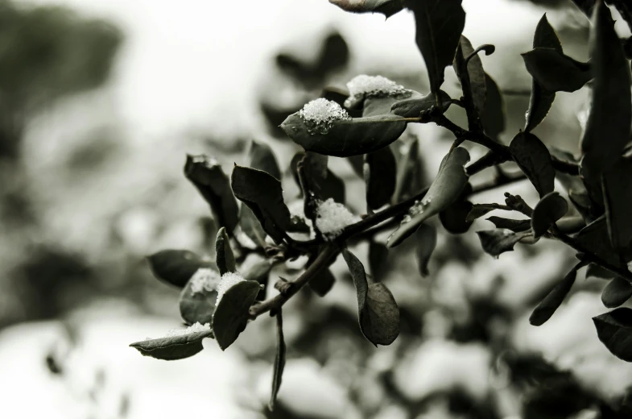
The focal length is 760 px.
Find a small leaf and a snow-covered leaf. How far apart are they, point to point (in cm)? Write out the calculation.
Small leaf: at (345, 134), depth ≈ 24.2 cm
Snow-covered leaf: at (435, 194), depth ≈ 22.5 cm
Difference across the image ≈ 3.3 cm
Depth difference = 24.2 − 22.5 = 1.7 cm
Straight-line distance = √(difference across the image² + depth difference²) = √(3.3² + 1.7²) = 3.7 cm
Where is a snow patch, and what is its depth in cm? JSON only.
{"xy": [333, 218], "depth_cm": 29.0}
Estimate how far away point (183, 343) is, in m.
0.25
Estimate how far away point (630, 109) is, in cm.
19.6
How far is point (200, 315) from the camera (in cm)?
28.7
